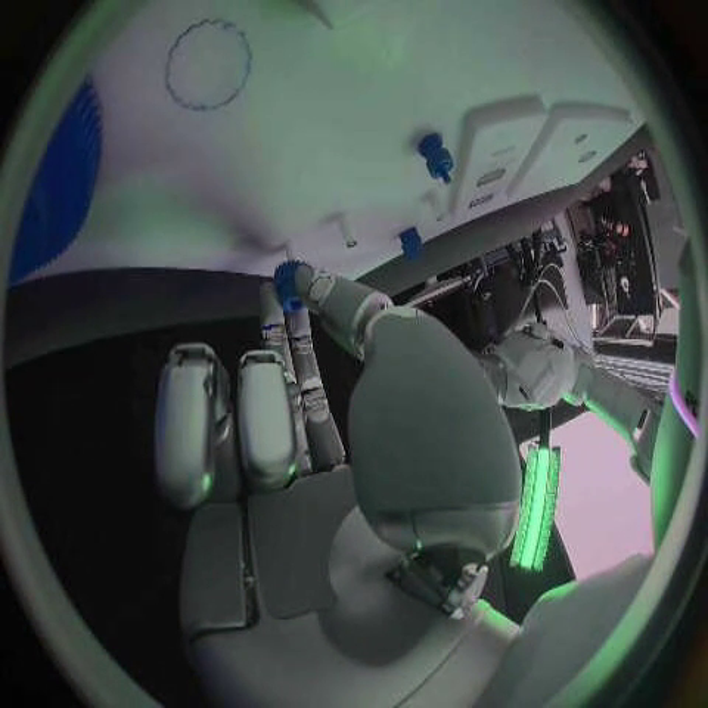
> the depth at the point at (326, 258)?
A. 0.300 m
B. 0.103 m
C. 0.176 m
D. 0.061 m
C.
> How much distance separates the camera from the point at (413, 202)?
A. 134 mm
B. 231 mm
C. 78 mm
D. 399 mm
A.
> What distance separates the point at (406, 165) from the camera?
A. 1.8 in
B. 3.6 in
B.
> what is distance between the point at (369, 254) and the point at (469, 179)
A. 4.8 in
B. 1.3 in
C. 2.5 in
A.
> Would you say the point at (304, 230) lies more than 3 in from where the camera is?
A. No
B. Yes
B.
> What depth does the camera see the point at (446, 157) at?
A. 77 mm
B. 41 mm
A.
